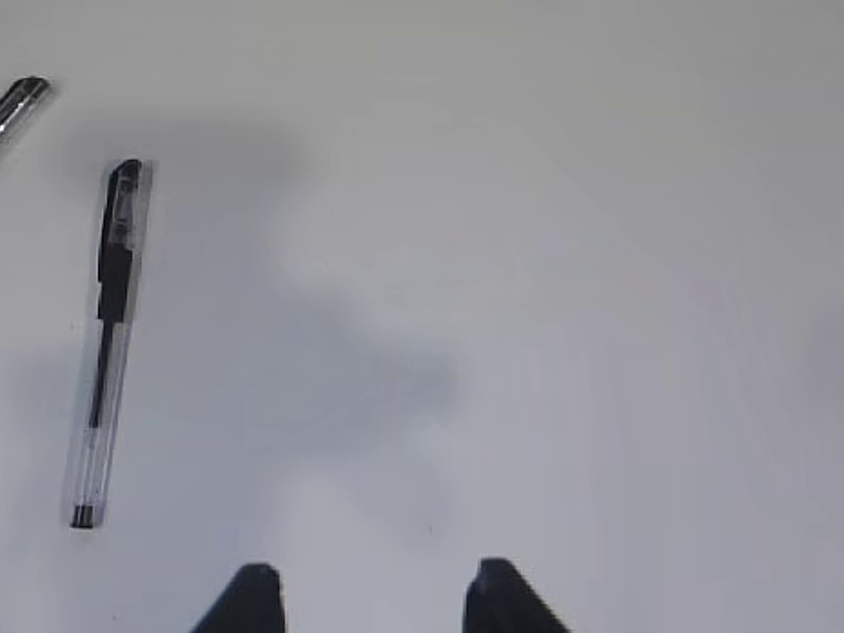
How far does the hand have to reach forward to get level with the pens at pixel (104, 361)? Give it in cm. 23.4 cm
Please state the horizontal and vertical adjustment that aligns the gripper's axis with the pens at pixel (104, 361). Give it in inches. 4.0 in to the left; 2.4 in down
